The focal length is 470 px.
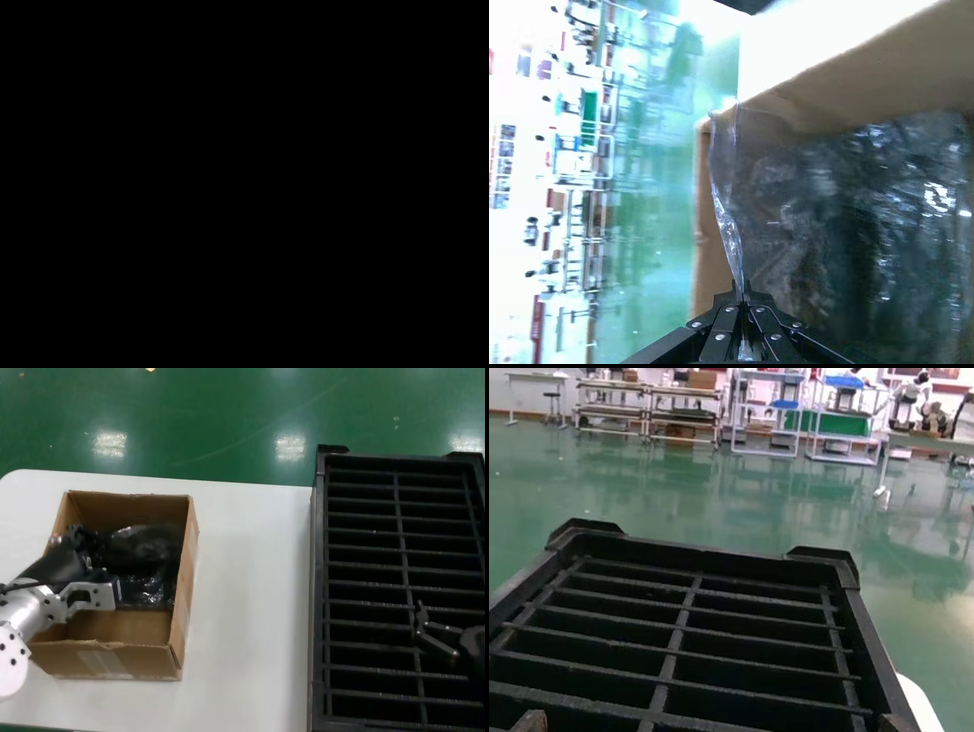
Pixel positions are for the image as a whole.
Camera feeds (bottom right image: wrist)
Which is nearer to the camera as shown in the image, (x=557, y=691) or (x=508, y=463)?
(x=557, y=691)

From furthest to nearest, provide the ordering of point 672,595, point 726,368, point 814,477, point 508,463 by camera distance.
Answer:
point 726,368
point 814,477
point 508,463
point 672,595

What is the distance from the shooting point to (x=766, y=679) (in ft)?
1.265

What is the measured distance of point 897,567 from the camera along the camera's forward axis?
3.072 meters

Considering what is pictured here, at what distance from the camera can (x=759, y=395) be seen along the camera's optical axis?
19.643ft

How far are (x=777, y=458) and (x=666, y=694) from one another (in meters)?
5.703

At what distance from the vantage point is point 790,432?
5.813m

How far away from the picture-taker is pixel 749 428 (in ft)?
19.985

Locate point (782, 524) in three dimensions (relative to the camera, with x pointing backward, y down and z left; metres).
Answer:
(-3.583, -0.193, -0.379)

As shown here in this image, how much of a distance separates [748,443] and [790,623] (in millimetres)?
5869

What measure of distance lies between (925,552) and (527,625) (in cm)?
338.1

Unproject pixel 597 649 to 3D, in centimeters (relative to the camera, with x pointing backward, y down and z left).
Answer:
(-38.5, 8.3, 11.2)

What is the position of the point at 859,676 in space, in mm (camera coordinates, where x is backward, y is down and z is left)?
(-386, 100, -101)

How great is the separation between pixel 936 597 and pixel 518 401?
19.365 ft

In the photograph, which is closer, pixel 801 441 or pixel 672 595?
pixel 672 595

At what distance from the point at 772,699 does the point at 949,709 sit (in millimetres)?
1733

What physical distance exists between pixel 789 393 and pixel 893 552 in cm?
321.1

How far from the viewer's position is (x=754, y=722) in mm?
348

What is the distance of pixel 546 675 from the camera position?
0.349m

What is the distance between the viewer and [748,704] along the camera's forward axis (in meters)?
0.348

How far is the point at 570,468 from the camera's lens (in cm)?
443.7

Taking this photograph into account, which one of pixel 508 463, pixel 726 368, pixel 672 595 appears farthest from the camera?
pixel 726 368

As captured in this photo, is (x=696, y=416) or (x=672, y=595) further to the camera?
(x=696, y=416)
